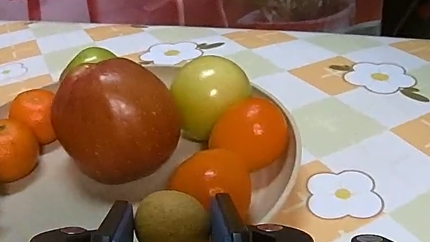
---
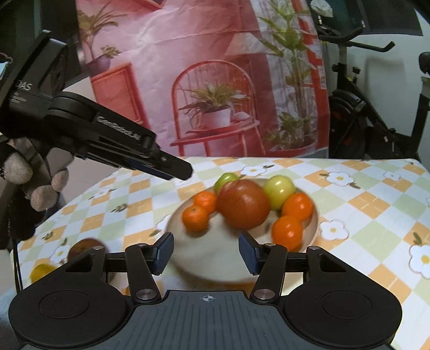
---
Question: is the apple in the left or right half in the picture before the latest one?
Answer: left

